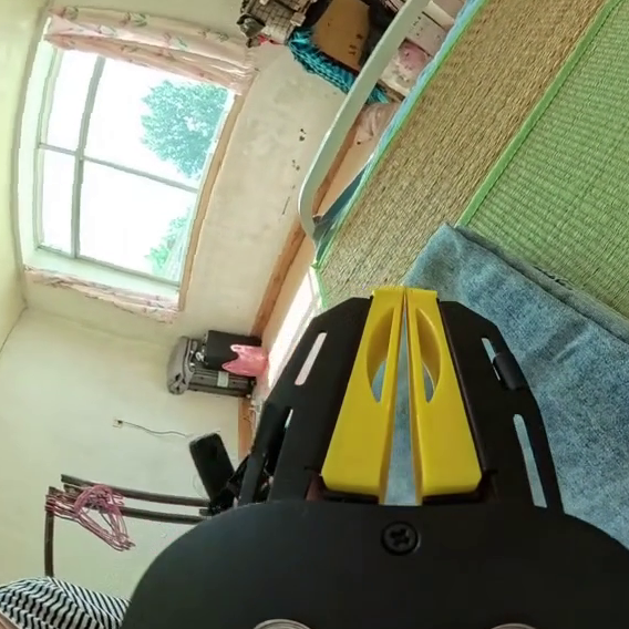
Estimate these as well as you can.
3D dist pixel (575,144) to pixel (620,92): 0.07 m
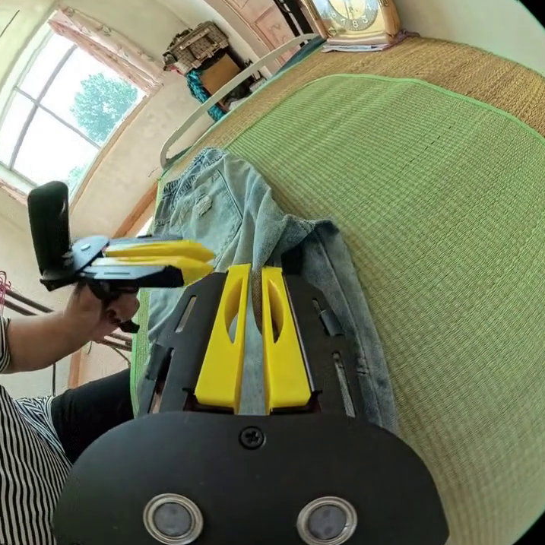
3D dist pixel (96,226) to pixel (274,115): 4.25 m
